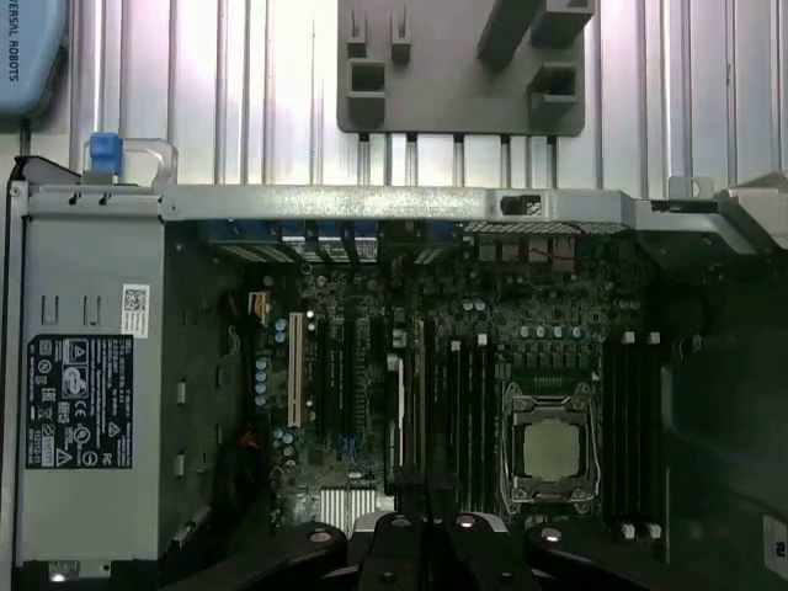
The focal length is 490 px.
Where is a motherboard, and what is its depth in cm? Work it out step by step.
Location: (458, 362)
Endpoints: (251, 394), (605, 378)
Apparent size = sqrt((605 - 251)^2 + (394 - 378)^2) = 354 px
Actual size: about 27.9 cm
Depth = focal length * actual size / apparent size = 490 * 27.9 / 354 = 38.6 cm
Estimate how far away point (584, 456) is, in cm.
37.9
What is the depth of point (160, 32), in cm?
40.3
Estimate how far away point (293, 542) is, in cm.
10.4
